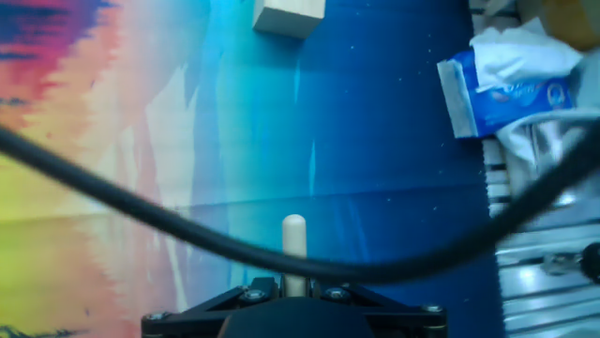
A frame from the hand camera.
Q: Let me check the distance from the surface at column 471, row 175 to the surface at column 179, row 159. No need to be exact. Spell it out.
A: Thirty-four centimetres.
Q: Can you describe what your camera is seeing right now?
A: My gripper is holding a pale, round-ended peg over a colorful painted-looking mat, with a dark cable crossing the view, a light wooden block at the top, and a blue tissue pack among other items on the right.
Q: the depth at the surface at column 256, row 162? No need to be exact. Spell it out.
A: Forty-four centimetres.
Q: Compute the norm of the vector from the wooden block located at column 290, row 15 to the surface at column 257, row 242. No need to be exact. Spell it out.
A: Twenty-three centimetres.
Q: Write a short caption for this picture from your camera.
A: Gripper holding a peg above a colorful mat
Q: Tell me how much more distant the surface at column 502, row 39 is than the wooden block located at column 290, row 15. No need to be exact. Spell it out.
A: Eight centimetres.
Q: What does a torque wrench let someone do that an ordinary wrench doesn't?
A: It lets them tighten a bolt to a specific, measured torque.
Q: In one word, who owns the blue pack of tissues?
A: Unknown
